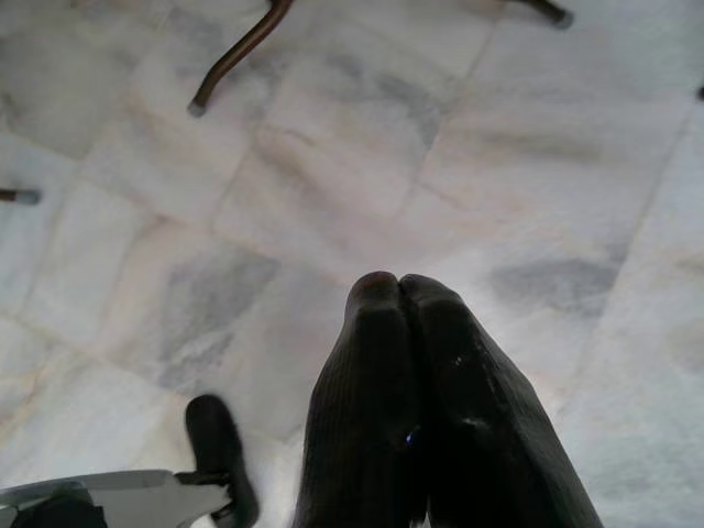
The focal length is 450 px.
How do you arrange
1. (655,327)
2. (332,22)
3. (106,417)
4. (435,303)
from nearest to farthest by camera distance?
(435,303), (655,327), (106,417), (332,22)

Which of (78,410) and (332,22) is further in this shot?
(332,22)

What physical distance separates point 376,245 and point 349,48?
1.159 ft

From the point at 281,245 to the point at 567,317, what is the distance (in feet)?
1.417

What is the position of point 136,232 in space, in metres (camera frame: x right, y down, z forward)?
(-0.359, -0.047, 0.736)

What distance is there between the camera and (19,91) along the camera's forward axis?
859 mm

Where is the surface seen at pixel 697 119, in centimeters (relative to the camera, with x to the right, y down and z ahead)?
(52.6, -21.6, 67.2)

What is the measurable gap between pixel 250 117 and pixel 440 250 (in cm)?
39.1

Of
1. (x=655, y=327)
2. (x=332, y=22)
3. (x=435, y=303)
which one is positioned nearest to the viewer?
(x=435, y=303)

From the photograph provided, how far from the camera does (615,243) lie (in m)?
0.635

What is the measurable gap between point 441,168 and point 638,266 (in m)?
0.313

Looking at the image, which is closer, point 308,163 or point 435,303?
point 435,303

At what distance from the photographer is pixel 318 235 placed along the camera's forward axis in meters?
0.687

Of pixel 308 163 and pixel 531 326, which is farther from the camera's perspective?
pixel 308 163

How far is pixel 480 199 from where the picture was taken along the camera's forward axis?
66.6 centimetres

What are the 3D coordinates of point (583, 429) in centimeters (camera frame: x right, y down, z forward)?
(31.2, 22.7, 59.5)

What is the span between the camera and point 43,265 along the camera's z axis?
750 millimetres

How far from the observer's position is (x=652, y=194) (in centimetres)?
64.5

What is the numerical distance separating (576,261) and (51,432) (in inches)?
32.87

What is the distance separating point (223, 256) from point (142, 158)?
25.4 centimetres

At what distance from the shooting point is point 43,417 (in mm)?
691

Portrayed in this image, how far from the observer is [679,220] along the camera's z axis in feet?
2.076

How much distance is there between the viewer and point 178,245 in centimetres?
71.8
